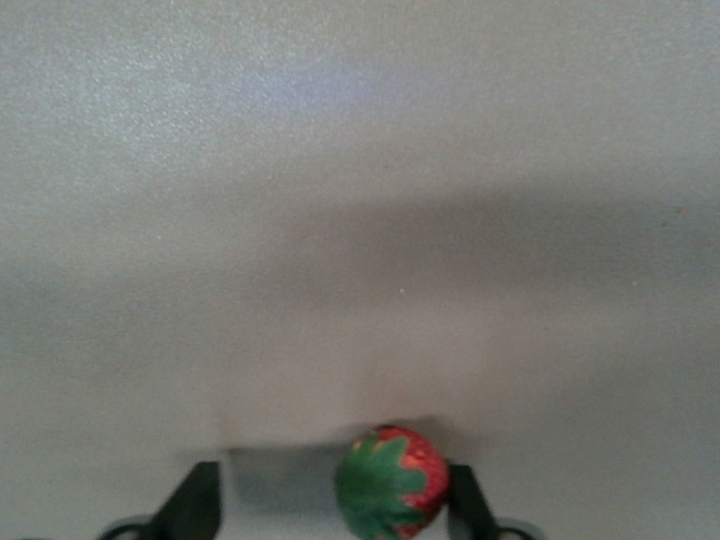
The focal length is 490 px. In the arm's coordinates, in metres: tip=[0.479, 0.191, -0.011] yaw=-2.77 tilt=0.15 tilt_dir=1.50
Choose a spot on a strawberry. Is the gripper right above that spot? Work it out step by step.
Strawberry: pixel (390, 481)
Going straight down, the gripper lands at: (337, 483)
Error right in the picture ≈ 0.018 m
Error up in the picture ≈ 0.020 m
Picture right, in the arm's axes = (cos(yaw), sin(yaw)) = (cos(-2.77), sin(-2.77)) = (-0.932, -0.363)
Picture up, in the arm's axes = (-sin(yaw), cos(yaw)) = (0.363, -0.932)
Move = error right × picture right + error up × picture up = 0.018 × (-0.932, -0.363) + 0.020 × (0.363, -0.932) = (-0.010, -0.025) m
Goal = tip + move = (0.479, 0.191) + (-0.010, -0.025) = (0.469, 0.166) m
Length of the move = √((-0.010)² + (-0.025)²) = 0.027 m
Lined up (within 0.02 m)? 0.027 ≥ 0.02, so no
